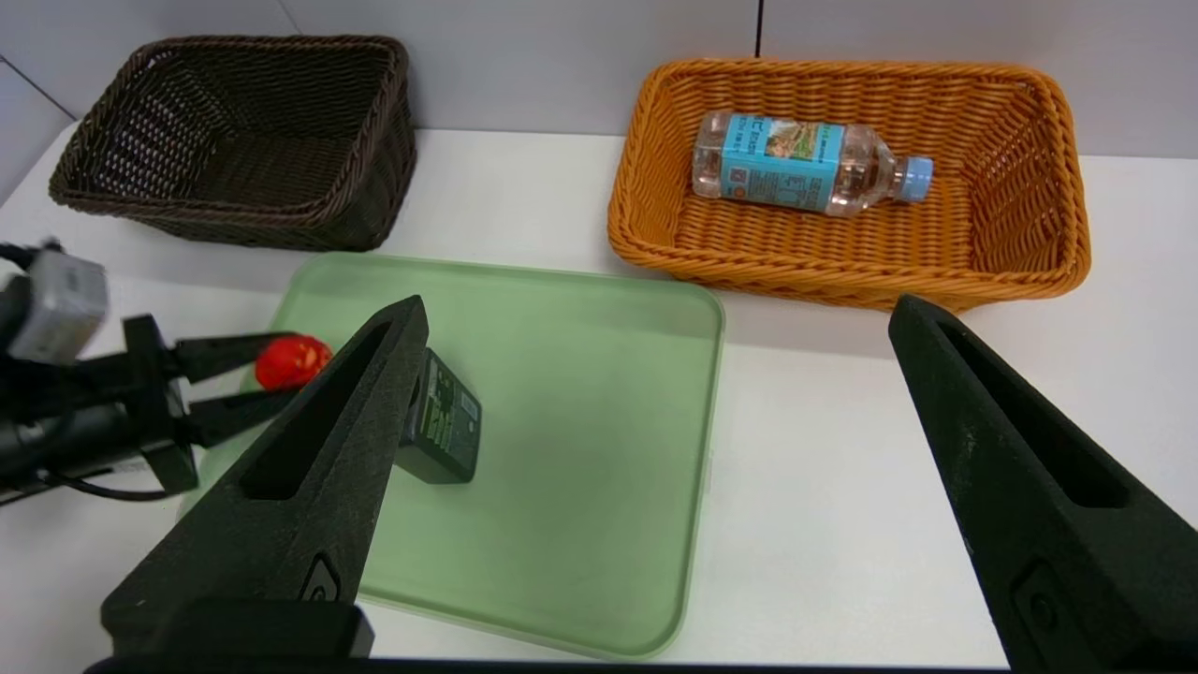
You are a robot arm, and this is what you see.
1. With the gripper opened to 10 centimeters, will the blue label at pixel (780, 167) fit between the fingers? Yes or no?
Yes
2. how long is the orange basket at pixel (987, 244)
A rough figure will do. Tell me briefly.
close to 30 centimeters
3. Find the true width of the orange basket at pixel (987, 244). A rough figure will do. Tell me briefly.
About 19 centimeters, judging by the image.
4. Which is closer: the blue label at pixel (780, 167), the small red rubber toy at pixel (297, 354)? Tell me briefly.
That's the small red rubber toy.
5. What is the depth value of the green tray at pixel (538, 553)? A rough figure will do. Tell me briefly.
Around 41 centimeters.
